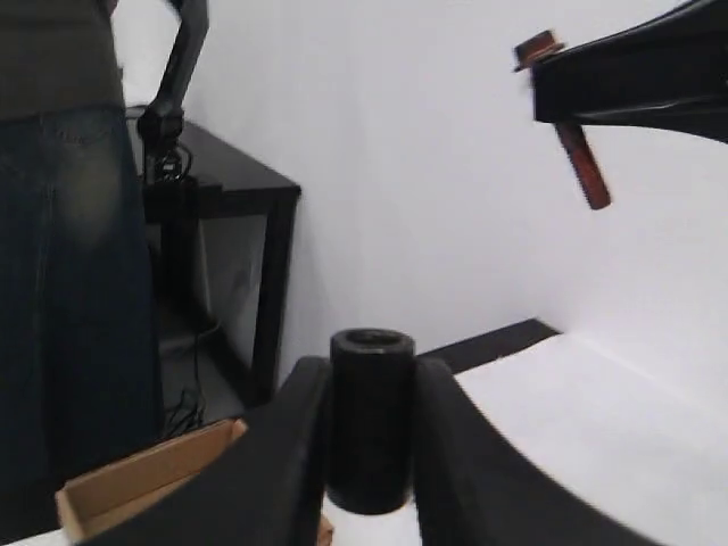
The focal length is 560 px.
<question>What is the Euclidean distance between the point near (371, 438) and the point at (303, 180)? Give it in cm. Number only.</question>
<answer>135</answer>
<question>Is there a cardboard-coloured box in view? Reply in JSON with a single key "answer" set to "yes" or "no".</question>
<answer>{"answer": "yes"}</answer>
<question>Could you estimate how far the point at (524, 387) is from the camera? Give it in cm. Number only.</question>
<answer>71</answer>
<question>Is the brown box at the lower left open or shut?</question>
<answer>Open</answer>
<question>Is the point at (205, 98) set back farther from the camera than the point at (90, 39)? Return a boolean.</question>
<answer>True</answer>
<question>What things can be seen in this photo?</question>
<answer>There is a dark cylinder near the gripper, a reddish-brown bolt-like piece held by a dark arm, an open brown box, a black table, some cables, part of a person in jeans and a white surface.</answer>
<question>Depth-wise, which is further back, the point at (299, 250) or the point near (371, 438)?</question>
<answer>point at (299, 250)</answer>
